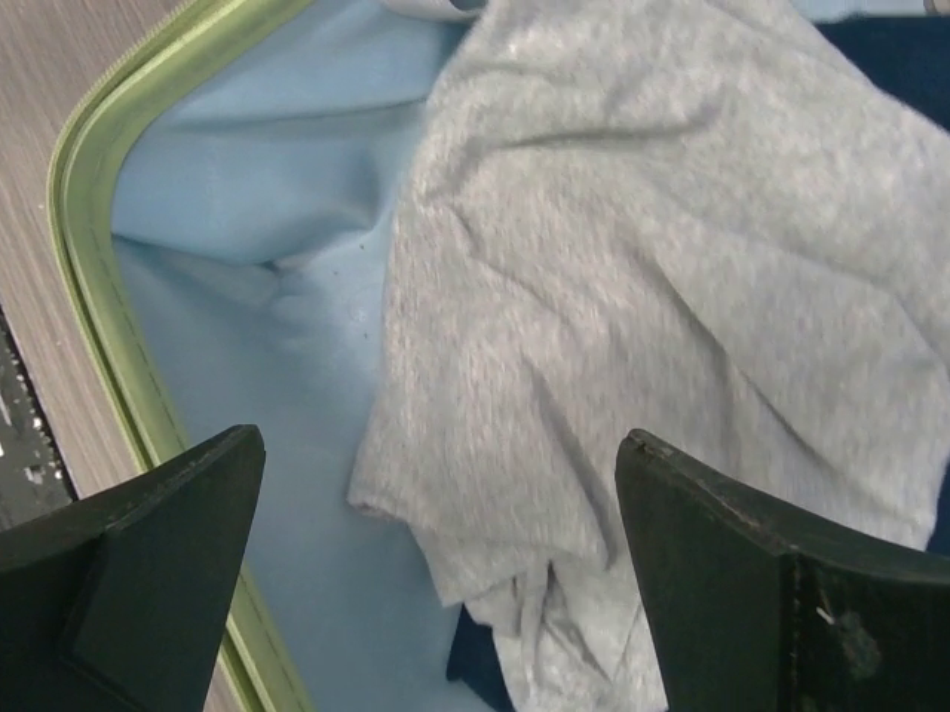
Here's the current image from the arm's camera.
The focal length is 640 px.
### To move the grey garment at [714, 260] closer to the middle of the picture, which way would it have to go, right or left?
left

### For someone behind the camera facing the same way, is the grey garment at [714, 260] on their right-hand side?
yes

